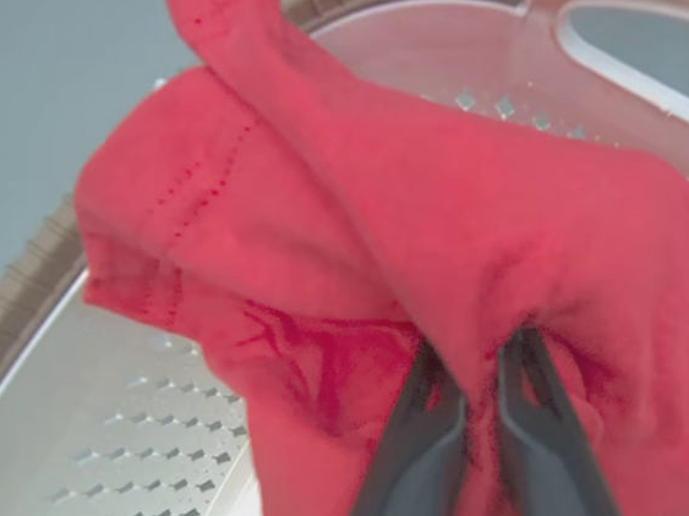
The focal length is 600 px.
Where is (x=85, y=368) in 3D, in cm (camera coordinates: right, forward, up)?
(-6.6, 17.5, -2.9)

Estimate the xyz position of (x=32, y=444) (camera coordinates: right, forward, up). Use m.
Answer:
(-0.078, 0.172, -0.048)

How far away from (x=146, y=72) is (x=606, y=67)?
0.264 m

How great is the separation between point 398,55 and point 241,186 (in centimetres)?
8.7

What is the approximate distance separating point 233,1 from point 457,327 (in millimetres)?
64

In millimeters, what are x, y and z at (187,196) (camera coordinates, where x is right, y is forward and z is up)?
(-25, 110, 10)

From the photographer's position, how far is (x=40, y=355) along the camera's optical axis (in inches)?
6.30

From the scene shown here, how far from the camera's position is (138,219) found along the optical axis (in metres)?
0.112

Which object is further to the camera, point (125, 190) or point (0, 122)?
point (0, 122)

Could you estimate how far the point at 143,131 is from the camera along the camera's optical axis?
11.1cm

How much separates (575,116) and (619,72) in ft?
0.076

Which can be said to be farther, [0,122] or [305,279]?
[0,122]

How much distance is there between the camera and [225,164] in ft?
0.358

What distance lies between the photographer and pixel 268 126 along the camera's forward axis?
10.8cm

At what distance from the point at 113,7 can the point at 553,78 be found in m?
0.280

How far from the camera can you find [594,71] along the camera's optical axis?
0.156 meters

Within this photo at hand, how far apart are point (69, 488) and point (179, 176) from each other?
0.410 feet

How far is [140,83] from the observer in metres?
0.349

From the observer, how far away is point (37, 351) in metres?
0.158

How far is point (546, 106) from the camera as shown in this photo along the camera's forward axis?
0.580 feet
